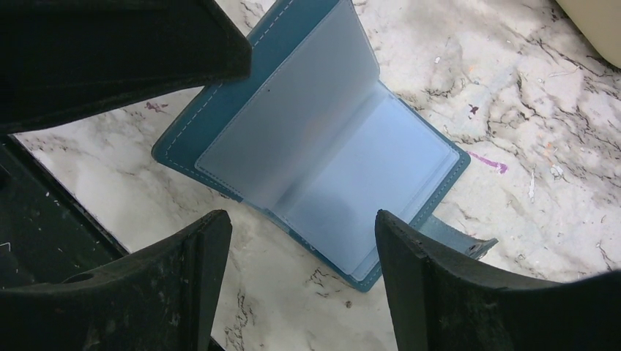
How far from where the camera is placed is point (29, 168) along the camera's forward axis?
0.200 meters

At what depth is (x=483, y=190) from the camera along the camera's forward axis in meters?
0.191

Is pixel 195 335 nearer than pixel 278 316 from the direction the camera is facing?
Yes

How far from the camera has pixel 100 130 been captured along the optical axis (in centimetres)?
20.1

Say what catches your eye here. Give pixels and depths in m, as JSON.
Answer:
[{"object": "pale blue plastic pockets", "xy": [322, 146], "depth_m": 0.180}]

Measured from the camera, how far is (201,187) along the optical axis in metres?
0.196

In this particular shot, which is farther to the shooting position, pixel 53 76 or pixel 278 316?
pixel 278 316

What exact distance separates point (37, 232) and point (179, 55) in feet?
0.594

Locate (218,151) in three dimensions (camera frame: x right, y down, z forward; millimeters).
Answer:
(-37, -10, 126)

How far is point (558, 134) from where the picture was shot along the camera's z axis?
19.3cm

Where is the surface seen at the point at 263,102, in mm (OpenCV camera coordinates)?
(-20, -30, 130)

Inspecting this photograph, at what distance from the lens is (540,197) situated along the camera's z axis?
0.622ft

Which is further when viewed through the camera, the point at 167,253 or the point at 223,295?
the point at 223,295

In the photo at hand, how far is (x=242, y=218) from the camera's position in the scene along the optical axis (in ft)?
0.635

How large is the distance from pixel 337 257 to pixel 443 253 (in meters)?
0.100

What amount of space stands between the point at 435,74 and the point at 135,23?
0.561ft

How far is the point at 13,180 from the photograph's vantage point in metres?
0.200

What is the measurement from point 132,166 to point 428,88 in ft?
0.629
